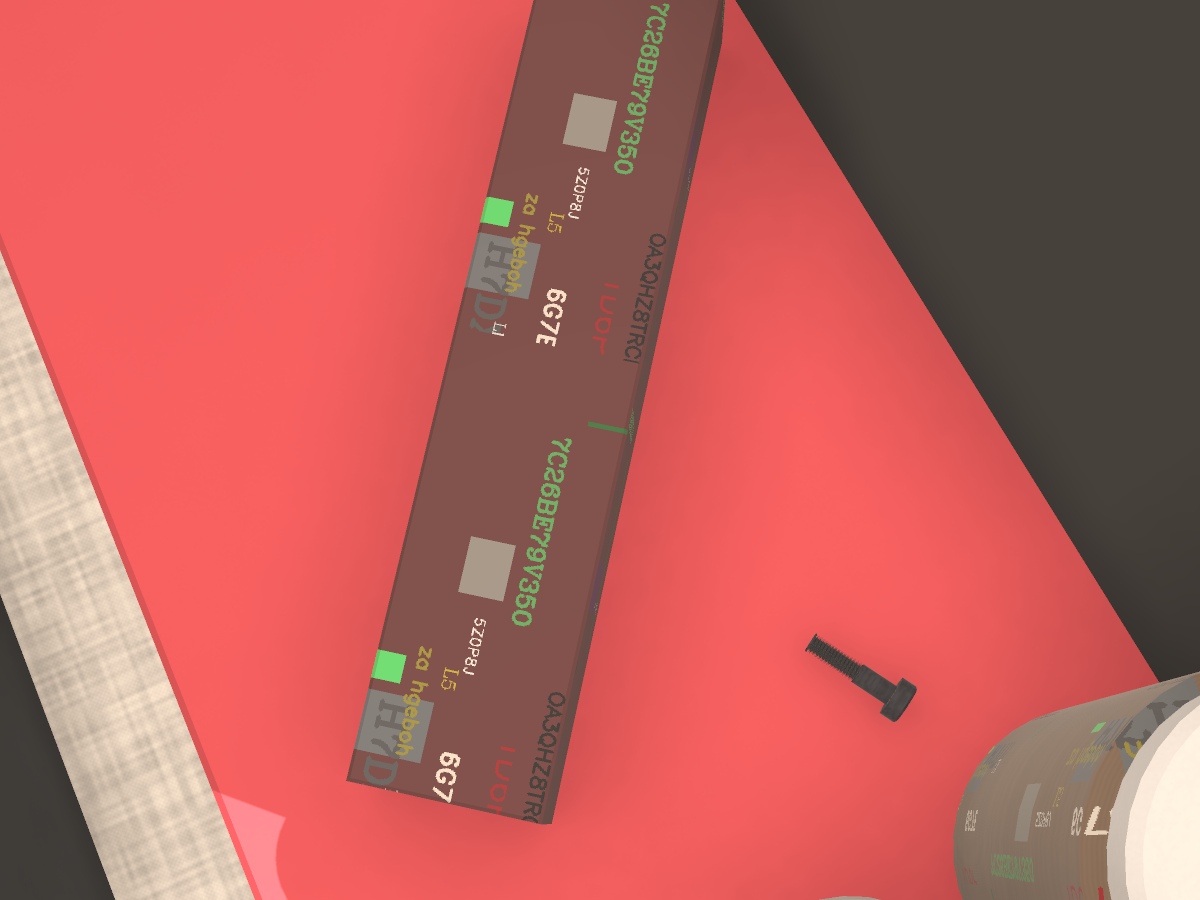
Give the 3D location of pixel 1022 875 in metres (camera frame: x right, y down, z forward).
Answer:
(0.075, 0.075, 0.322)

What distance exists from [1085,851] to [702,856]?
14.2 centimetres

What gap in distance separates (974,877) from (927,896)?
31mm

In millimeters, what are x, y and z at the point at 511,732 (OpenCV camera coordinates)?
(-18, 58, 378)

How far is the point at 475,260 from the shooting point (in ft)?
1.307

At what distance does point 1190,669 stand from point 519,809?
0.144 m

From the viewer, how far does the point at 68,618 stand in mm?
1030

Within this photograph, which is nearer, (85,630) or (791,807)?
(791,807)

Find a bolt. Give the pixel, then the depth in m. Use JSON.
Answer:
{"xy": [867, 679], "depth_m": 0.406}

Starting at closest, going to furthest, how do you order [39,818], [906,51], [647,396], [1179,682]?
[1179,682], [906,51], [647,396], [39,818]

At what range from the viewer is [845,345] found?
42.8 centimetres

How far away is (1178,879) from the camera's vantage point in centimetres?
25.7

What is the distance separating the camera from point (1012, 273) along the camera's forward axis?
36.0cm

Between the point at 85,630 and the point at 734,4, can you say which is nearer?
the point at 734,4

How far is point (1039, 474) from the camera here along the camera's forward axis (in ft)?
1.357

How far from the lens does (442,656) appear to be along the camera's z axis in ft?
1.252

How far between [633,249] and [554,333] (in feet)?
0.083

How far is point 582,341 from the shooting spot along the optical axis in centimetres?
39.4
